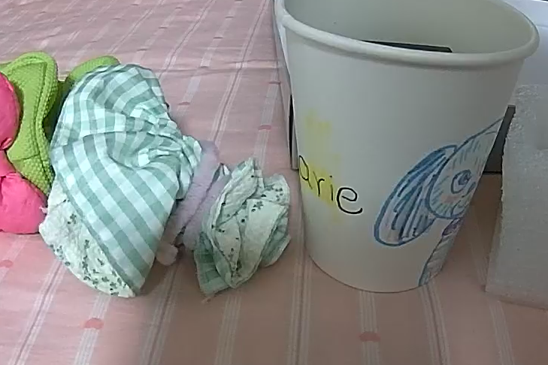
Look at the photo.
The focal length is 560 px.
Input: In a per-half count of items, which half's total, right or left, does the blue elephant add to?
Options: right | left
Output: right
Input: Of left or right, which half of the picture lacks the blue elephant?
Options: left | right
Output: left
